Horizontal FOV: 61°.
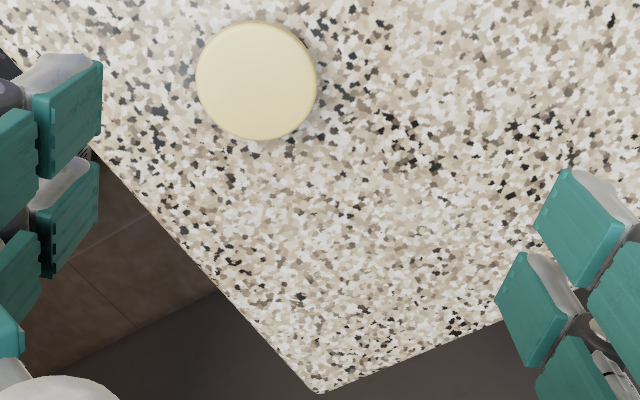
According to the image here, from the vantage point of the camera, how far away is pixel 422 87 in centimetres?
32.9

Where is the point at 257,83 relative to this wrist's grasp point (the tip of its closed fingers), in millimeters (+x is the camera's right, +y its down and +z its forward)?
(-37, -67, 166)

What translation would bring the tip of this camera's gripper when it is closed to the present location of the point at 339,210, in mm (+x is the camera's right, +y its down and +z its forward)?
(13, 9, 225)

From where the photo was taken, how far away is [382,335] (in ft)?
1.421

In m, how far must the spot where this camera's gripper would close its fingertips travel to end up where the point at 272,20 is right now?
0.192

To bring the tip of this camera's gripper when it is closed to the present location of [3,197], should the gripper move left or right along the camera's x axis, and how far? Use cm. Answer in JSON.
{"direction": "left", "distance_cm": 5.8}

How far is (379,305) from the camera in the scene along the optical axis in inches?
16.42

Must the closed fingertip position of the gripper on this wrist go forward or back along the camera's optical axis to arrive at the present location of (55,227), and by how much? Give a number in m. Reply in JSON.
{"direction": "back", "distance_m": 0.026}

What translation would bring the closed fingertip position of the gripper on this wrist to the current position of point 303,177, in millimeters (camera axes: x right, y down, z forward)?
(-12, -14, 212)

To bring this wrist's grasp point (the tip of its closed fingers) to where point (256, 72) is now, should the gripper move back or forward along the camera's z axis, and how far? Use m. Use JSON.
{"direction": "forward", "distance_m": 0.163}

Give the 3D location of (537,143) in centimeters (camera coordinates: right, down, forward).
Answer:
(14.0, -3.6, 34.7)

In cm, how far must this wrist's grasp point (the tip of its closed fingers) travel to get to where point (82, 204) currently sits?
6.3

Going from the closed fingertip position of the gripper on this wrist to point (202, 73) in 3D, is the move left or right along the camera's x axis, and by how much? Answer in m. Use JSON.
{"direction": "left", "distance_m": 0.069}

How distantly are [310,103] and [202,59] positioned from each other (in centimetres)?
6.7

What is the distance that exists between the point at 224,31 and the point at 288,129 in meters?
0.068

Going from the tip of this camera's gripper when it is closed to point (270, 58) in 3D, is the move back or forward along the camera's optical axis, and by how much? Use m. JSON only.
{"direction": "forward", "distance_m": 0.159}

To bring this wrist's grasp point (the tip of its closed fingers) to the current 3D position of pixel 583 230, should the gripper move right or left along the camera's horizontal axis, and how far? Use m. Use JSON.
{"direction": "right", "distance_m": 0.063}

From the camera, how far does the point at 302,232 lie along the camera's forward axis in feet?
1.258

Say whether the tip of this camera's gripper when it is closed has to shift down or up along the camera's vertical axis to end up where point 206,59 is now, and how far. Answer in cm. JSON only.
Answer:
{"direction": "up", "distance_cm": 7.9}

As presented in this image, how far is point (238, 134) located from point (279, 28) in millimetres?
69
